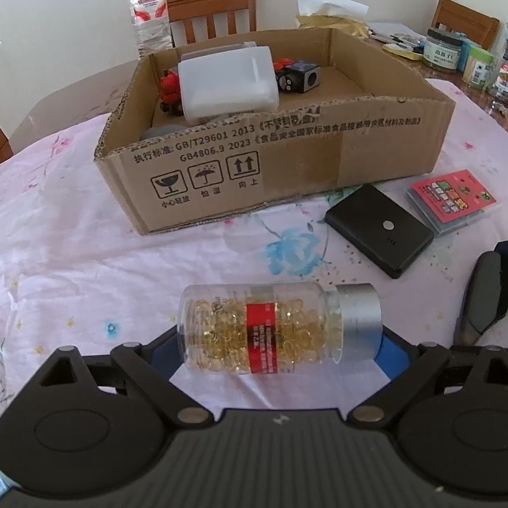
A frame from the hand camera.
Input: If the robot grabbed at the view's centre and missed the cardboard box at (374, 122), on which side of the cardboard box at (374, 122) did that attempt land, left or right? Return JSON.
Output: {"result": "left"}
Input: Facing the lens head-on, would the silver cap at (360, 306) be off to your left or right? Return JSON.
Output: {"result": "left"}
